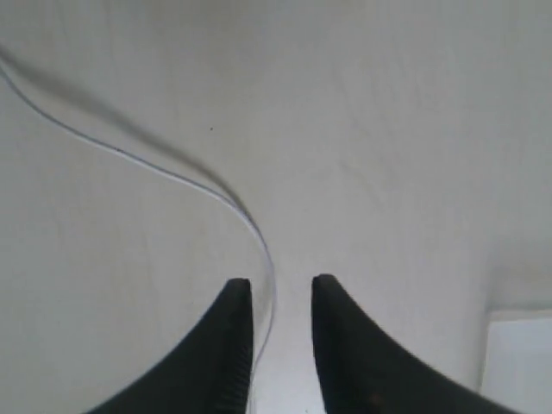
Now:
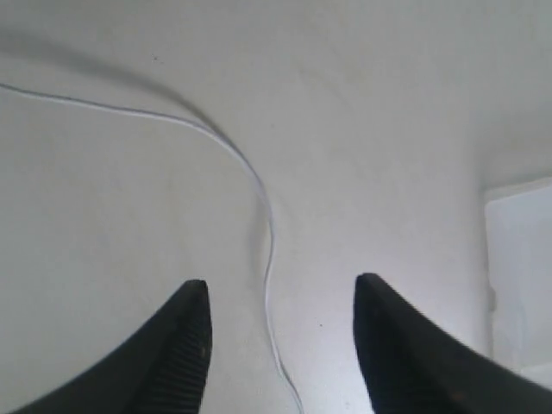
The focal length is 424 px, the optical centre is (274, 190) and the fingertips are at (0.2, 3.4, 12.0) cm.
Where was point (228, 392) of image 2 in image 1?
out of view
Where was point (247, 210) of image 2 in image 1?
[256, 285]
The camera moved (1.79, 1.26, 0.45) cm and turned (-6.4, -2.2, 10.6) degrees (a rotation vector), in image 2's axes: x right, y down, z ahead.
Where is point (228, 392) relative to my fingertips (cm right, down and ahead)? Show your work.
Match in image 1: out of view, so can't triangulate
Estimated depth ≈ 22.3 cm
Right of the camera = (x - centre x) × depth / focal length = (228 - 274) × 22.3 / 424 = -2.4 cm
Down from the camera = (y - centre y) × depth / focal length = (392 - 190) × 22.3 / 424 = 10.6 cm
From the fingertips = (right, down, depth) - fingertips = (-2.4, 10.6, 22.3) - (0.2, 3.4, 12.0) = (-2.6, 7.2, 10.3) cm
Between the fingers? no
